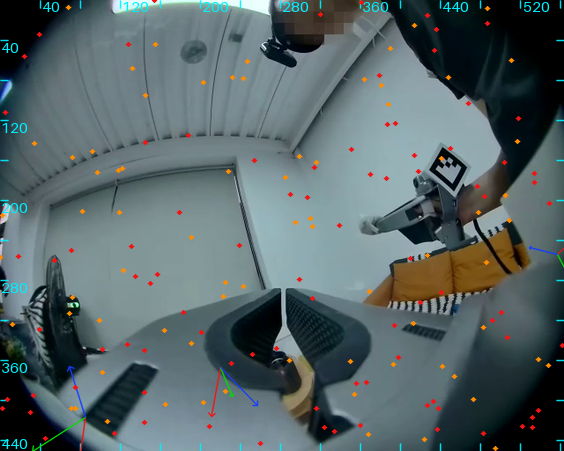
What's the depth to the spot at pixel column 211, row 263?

49 in.

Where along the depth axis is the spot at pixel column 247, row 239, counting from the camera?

58 in.

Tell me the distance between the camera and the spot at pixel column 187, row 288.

41 in.

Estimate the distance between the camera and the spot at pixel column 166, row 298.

36 in.

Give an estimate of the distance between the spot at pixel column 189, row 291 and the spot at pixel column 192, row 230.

24 in.

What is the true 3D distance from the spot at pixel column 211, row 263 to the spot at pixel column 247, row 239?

19 in.

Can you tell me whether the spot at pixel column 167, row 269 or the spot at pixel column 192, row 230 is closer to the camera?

The spot at pixel column 167, row 269.

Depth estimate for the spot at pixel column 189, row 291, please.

41 in.

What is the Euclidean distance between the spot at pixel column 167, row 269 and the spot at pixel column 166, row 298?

11 in.

